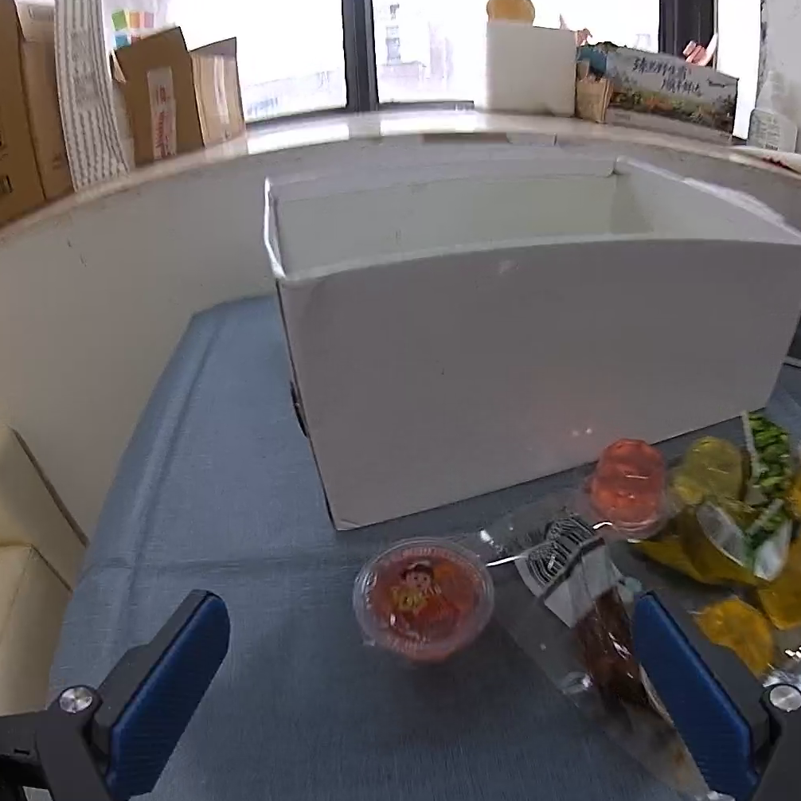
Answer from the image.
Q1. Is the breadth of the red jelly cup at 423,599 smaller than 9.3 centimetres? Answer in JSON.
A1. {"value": true}

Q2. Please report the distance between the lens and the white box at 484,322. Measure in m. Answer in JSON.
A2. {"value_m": 0.17}

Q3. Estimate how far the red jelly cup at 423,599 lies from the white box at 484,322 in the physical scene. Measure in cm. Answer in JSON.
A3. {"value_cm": 10}

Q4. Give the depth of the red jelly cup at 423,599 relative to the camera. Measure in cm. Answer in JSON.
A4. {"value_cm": 16}

